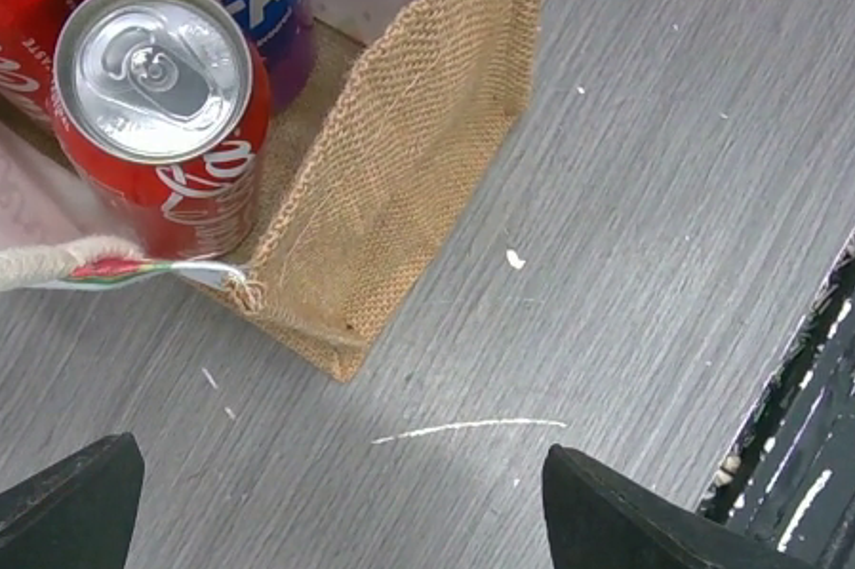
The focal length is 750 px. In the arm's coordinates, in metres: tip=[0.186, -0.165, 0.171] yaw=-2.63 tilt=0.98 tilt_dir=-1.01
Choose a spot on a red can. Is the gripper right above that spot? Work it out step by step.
Red can: at (160, 101)
Spot straight below the gripper: (374, 450)
Gap right in the image ~ -0.055 m
Gap up in the image ~ 0.096 m
Image right, in the arm's axes = (cos(yaw), sin(yaw)) = (cos(-2.63), sin(-2.63)) = (-0.872, -0.490)
Image up, in the arm's axes = (-sin(yaw), cos(yaw)) = (0.490, -0.872)
Move = gap right * image right + gap up * image up = -0.055 * (-0.872, -0.490) + 0.096 * (0.490, -0.872) = (0.095, -0.057) m
Goal = tip + move = (0.186, -0.165) + (0.095, -0.057) = (0.281, -0.222) m
Distance to move = sqrt(0.095**2 + (-0.057)**2) = 0.111 m
Lined up (within 0.02 m)? 0.111 >= 0.02, so no
